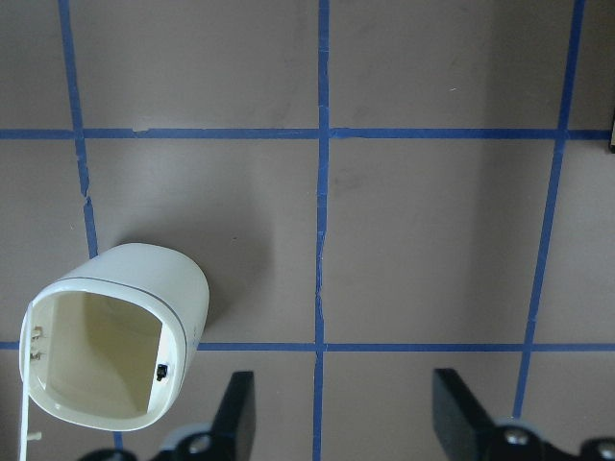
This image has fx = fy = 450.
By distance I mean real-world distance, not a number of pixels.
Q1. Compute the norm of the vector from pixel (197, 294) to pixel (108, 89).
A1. 8.4 inches

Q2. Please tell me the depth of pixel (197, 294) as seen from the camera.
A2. 16.9 inches

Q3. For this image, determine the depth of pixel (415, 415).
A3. 20.8 inches

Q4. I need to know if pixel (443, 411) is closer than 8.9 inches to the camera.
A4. yes

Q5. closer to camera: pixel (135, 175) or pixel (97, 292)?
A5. pixel (97, 292)

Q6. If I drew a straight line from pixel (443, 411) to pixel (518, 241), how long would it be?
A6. 14.8 inches

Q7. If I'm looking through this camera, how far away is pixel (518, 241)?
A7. 18.5 inches

